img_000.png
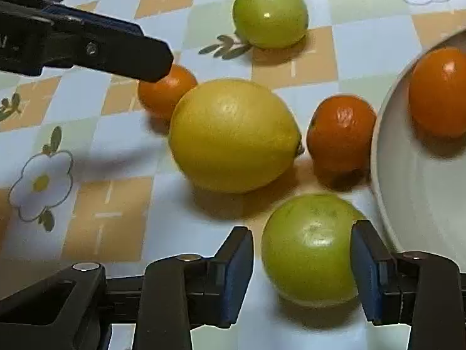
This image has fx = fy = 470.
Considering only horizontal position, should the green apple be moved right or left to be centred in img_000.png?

left

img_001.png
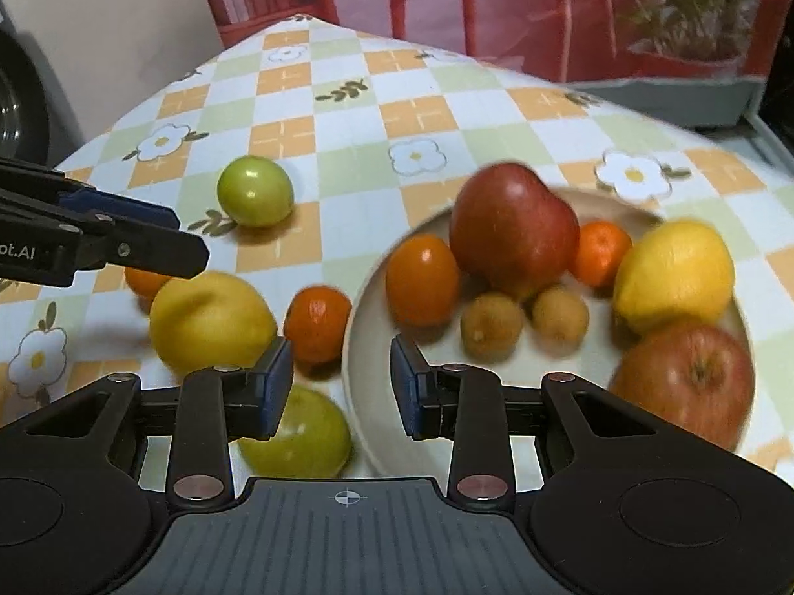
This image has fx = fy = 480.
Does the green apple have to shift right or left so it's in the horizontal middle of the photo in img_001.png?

right

